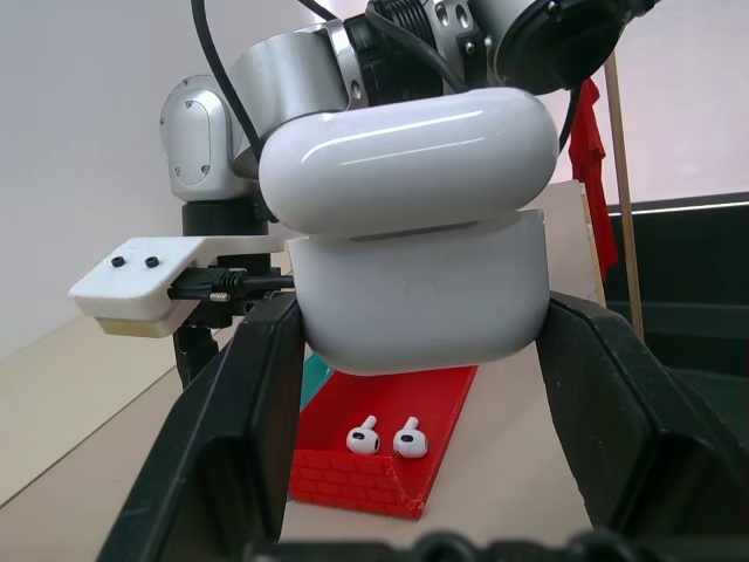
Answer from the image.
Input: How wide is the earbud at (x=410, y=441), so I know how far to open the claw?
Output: Just about 15 mm.
